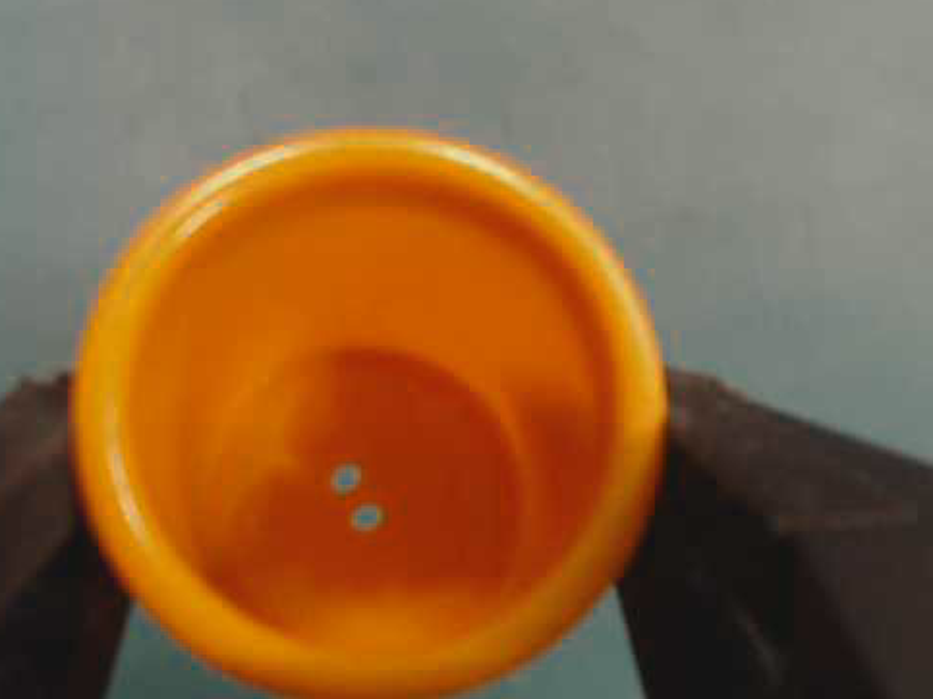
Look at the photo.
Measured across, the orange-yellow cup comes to 5 centimetres.
